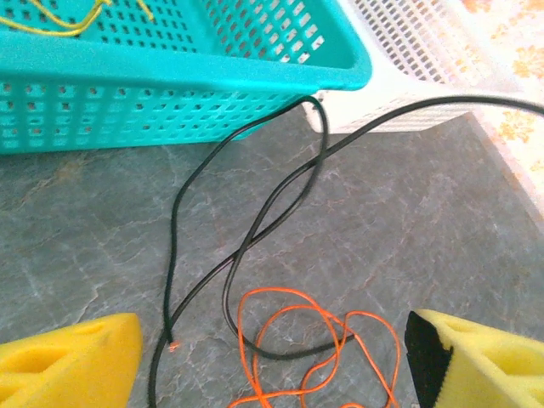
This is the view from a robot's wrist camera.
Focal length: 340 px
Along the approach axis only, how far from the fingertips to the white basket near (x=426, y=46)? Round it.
0.40 meters

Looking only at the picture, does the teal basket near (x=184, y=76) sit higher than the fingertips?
yes

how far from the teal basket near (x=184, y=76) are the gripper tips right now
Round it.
0.09 meters

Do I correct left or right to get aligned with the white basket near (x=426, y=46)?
right

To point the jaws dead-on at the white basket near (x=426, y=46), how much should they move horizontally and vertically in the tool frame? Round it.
right: 0.19 meters; up: 0.07 meters

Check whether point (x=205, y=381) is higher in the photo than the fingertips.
no

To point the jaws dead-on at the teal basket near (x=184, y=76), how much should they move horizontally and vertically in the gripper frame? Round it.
left: 0.03 meters; up: 0.06 meters

